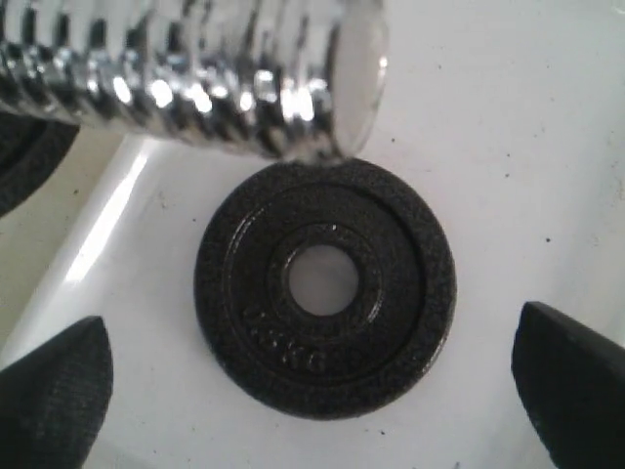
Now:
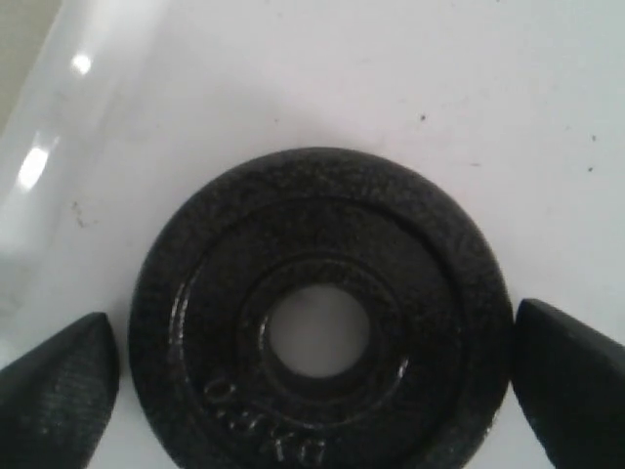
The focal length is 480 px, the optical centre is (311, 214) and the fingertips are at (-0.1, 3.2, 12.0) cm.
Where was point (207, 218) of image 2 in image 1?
[250, 195]
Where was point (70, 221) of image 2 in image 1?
[157, 204]
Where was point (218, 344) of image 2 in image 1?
[254, 281]
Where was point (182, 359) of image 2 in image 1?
[229, 290]
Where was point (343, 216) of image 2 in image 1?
[340, 197]
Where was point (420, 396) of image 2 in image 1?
[391, 324]
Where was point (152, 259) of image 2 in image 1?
[214, 221]
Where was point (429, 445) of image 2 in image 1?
[398, 356]
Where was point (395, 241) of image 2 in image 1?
[374, 214]
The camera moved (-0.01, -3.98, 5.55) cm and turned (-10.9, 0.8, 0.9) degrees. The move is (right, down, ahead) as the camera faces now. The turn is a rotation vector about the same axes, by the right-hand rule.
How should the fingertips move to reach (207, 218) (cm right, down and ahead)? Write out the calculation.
Same point in image 1: (250, 195)
Lens distortion: small
Corrected for the turn = (250, 195) rotated by (10.9, -0.8, -0.9) degrees = (240, 103)
Disparity in y = 103 - 218 = -115 px
Pixels from centre = 103 - 214 = -111 px
Depth = (focal length × move down - pixels from centre × move ahead) / disparity = (480 × (-3.98) - (-111) × 5.55) / (-115) = (-1910.4 - (-616.05)) / (-115) = -1294.35 / (-115) = 11.3 cm
Right of the camera = (x - centre x) × depth / focal length = (207 - 311) × 11.3 / 480 = -2.4 cm
Down from the camera = (y - centre y) × depth / focal length = (218 - 214) × 11.3 / 480 = 0.1 cm
Offset = (right, down, depth) - fingertips = (-2.4, 0.1, 11.3) - (-0.1, 3.2, 12.0) = (-2.3, -3.1, -0.7) cm
Between the fingers? no
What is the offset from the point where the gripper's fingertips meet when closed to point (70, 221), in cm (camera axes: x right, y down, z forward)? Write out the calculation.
Same point in image 1: (157, 204)
Lens distortion: small
Corrected for the turn = (157, 204) rotated by (10.9, -0.8, -0.9) degrees = (145, 113)
Disparity in y = 113 - 221 = -108 px
Pixels from centre = 113 - 214 = -101 px
Depth = (focal length × move down - pixels from centre × move ahead) / disparity = (480 × (-3.98) - (-101) × 5.55) / (-108) = (-1910.4 - (-560.55)) / (-108) = -1349.85 / (-108) = 12.5 cm
Right of the camera = (x - centre x) × depth / focal length = (70 - 311) × 12.5 / 480 = -6.3 cm
Down from the camera = (y - centre y) × depth / focal length = (221 - 214) × 12.5 / 480 = 0.2 cm
Offset = (right, down, depth) - fingertips = (-6.3, 0.2, 12.5) - (-0.1, 3.2, 12.0) = (-6.2, -3.0, 0.5) cm
Between the fingers? no
